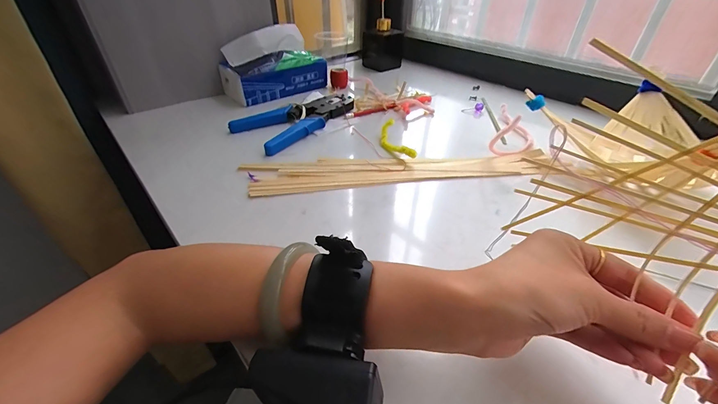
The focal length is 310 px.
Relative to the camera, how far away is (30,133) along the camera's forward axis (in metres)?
0.484

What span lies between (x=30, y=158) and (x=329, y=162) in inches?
21.93

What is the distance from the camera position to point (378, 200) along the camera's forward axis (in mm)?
953

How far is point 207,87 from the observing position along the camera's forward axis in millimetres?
620

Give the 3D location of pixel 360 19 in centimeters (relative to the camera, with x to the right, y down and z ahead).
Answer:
(0.5, -48.6, 83.6)

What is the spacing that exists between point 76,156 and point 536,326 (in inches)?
29.43

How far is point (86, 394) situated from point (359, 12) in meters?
0.921

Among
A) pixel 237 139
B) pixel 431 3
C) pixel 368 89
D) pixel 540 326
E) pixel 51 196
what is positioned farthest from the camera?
pixel 431 3

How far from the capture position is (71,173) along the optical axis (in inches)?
24.59

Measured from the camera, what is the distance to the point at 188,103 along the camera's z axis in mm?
562

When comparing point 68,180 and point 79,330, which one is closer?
point 79,330

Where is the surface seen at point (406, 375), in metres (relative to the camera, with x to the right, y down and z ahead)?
(0.030, 0.108, 0.196)

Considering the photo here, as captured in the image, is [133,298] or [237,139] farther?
[237,139]

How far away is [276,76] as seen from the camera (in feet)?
1.812

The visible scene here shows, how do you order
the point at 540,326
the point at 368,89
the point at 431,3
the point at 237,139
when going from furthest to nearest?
the point at 431,3 > the point at 368,89 > the point at 237,139 > the point at 540,326

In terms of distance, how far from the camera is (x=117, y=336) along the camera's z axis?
178 millimetres

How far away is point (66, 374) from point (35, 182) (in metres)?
0.676

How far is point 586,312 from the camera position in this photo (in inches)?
6.11

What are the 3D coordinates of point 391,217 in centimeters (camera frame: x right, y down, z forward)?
(10.3, 4.8, 98.3)

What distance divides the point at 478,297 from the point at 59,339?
0.715 ft

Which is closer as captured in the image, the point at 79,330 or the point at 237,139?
the point at 79,330

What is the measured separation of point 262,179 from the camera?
36.6cm

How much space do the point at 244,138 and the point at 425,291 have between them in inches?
15.96
